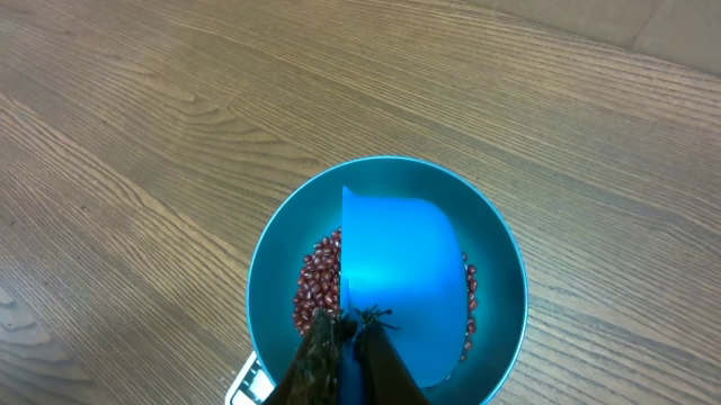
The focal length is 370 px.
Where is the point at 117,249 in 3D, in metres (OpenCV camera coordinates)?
(-0.247, 0.050, 0.374)

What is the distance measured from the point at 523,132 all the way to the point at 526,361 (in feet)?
0.668

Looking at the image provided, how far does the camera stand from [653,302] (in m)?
0.278

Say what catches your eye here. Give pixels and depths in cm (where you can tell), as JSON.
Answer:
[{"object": "beans", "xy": [319, 281], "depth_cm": 27.0}, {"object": "bowl", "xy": [270, 259], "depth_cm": 24.9}, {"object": "scale", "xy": [250, 385], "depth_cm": 28.9}, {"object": "scoop", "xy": [400, 270]}]

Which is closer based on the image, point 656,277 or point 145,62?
point 656,277

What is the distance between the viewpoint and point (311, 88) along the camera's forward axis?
1.347 feet

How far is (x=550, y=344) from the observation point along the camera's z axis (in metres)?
0.279

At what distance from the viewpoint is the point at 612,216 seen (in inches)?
12.04

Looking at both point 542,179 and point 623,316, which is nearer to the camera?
point 623,316

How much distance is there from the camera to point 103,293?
35.9cm

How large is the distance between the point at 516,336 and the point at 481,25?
34.4 cm

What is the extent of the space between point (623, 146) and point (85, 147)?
0.577 m

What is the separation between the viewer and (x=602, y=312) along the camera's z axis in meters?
0.281

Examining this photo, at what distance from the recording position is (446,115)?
36.9 cm

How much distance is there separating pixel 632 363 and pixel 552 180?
0.502ft

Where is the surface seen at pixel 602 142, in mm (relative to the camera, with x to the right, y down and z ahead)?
(224, -54, 331)

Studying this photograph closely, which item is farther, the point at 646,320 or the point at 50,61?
the point at 50,61

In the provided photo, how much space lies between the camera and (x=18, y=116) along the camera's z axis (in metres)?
0.474
